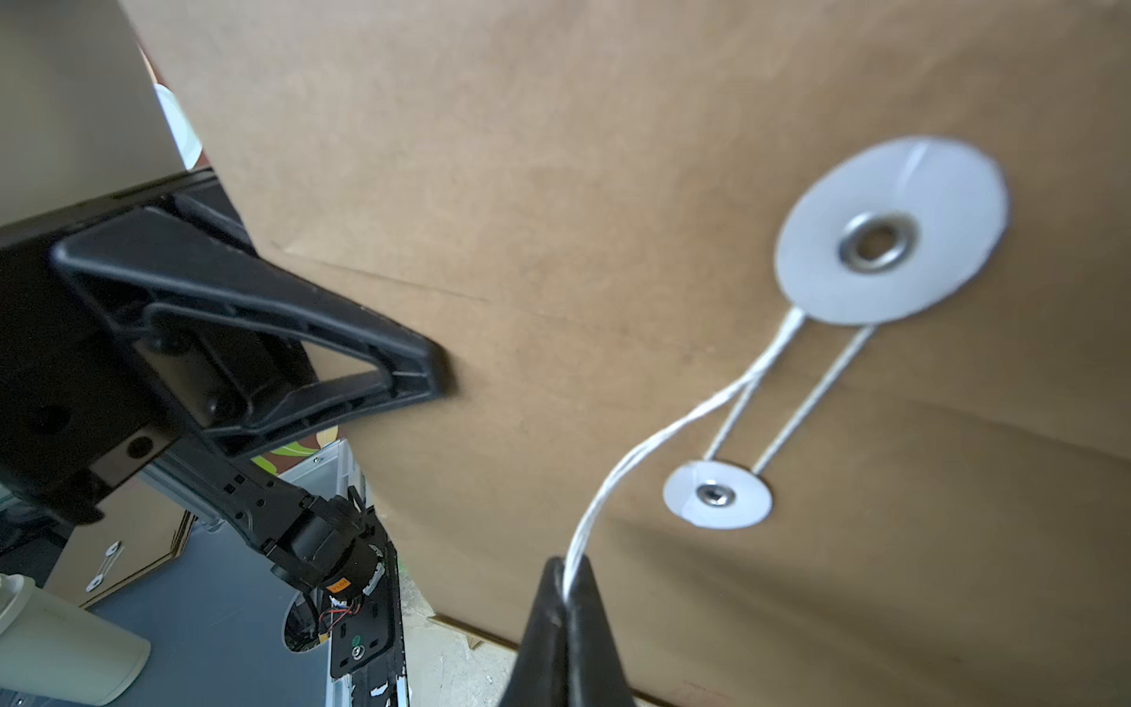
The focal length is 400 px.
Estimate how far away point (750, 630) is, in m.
0.124
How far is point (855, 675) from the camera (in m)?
0.119
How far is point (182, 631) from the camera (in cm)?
54.1
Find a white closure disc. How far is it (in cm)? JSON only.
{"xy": [920, 195], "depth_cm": 4.7}
